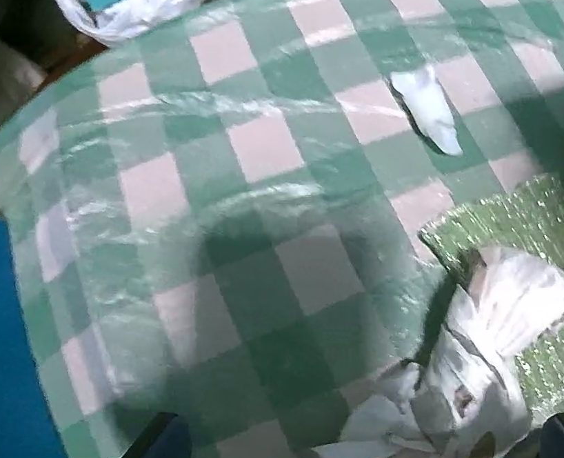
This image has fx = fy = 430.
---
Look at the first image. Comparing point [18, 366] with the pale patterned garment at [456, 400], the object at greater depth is point [18, 366].
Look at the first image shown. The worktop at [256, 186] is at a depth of 0.21 metres.
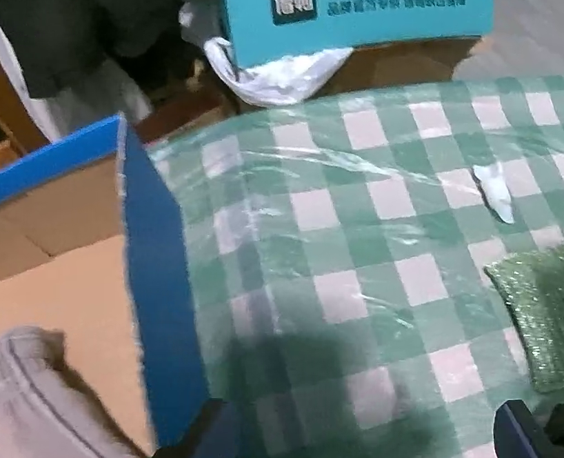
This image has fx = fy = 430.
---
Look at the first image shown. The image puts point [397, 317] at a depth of 0.18 metres.
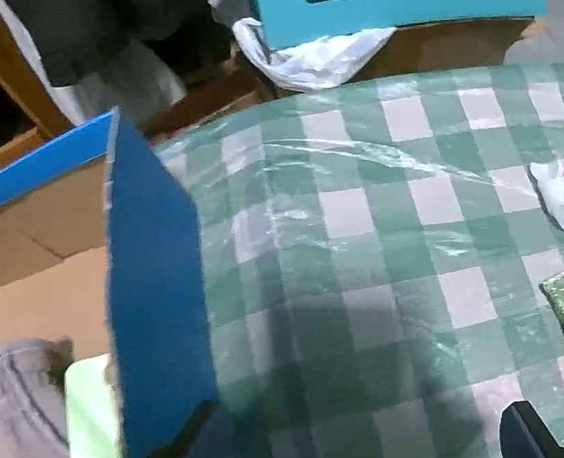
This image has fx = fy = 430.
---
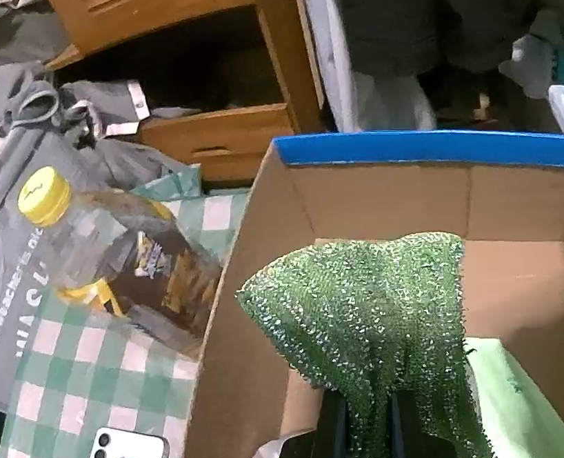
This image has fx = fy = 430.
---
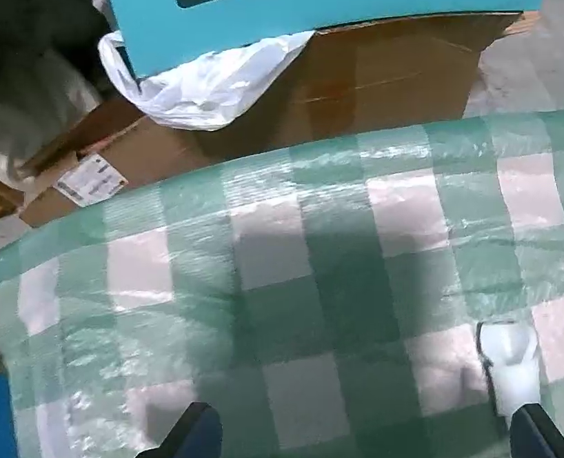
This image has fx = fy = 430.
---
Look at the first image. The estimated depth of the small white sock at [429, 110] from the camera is 0.20 metres.
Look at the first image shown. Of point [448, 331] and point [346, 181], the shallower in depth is point [448, 331].
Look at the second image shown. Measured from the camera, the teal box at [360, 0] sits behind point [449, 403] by 0.22 metres.
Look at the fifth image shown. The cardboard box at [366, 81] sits 0.39 metres from the camera.
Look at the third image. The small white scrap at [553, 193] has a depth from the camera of 0.25 metres.
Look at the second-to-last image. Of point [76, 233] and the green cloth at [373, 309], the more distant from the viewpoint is point [76, 233].
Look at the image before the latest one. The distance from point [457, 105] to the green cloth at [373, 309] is 0.80 metres.
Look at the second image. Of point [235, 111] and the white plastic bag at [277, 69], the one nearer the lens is the white plastic bag at [277, 69].
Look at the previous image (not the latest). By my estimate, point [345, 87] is 0.65 metres from the camera.
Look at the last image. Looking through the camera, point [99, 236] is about 0.19 metres away.
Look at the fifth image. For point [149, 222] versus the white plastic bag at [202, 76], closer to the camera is point [149, 222].
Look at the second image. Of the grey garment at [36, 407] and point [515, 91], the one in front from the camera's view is the grey garment at [36, 407].
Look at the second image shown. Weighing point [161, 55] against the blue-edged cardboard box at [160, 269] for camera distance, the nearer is the blue-edged cardboard box at [160, 269].
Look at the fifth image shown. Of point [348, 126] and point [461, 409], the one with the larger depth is point [348, 126].
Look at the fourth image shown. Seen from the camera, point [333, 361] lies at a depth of 0.11 metres.
